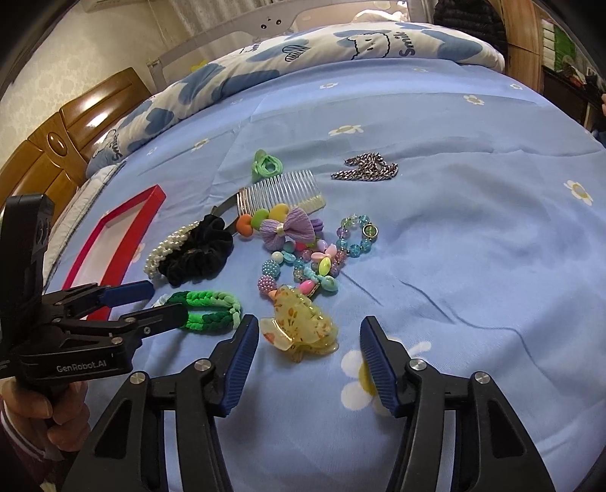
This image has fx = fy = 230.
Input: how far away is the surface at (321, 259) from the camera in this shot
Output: 155 millimetres
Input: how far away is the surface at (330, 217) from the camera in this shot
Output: 194 millimetres
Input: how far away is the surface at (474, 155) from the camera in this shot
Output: 196 millimetres
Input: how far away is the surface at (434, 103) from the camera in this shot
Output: 300 millimetres
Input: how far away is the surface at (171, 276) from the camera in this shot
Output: 189 millimetres
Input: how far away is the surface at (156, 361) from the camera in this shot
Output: 146 millimetres
